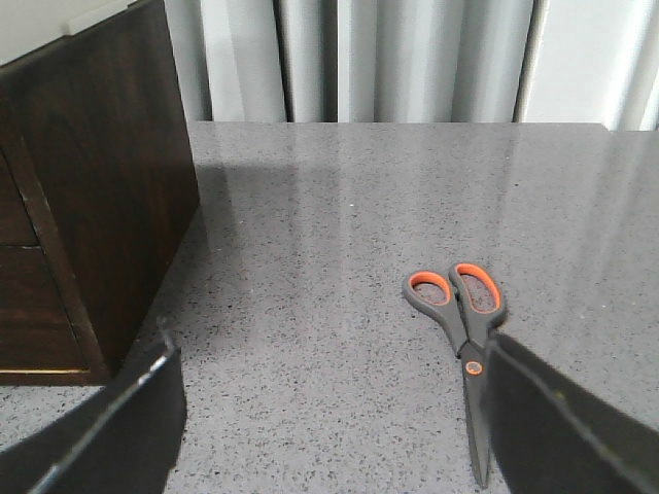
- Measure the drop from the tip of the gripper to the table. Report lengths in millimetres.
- 181 millimeters
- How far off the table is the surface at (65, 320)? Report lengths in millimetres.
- 61 millimeters
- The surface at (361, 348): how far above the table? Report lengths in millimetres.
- 0 millimeters
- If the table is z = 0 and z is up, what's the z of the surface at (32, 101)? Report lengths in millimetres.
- 191 millimeters
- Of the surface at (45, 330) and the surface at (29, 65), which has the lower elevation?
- the surface at (45, 330)
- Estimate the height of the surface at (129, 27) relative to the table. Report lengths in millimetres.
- 197 millimeters
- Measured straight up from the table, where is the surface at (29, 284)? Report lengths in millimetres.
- 89 millimeters
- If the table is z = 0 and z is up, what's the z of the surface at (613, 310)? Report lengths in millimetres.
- 0 millimeters
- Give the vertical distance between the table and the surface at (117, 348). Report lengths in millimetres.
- 19 millimeters
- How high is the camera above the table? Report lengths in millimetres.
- 272 millimeters
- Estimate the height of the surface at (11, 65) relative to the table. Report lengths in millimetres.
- 208 millimeters
